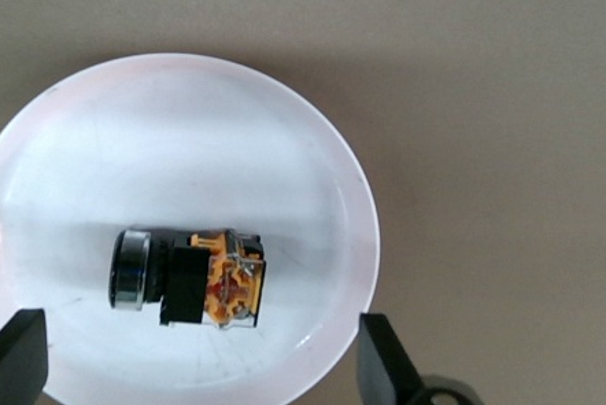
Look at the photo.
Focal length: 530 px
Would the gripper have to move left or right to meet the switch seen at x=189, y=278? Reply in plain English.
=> Left, as far as I can tell.
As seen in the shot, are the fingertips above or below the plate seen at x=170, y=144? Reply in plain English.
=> The fingertips appear below the plate seen at x=170, y=144 in the shot.
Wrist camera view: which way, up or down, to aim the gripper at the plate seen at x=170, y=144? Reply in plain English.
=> Up from the camera's view.
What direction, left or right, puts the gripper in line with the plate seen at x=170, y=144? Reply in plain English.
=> From what I can see, left.
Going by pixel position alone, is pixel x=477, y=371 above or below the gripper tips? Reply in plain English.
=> Pixel x=477, y=371 appears below the gripper tips in the image.
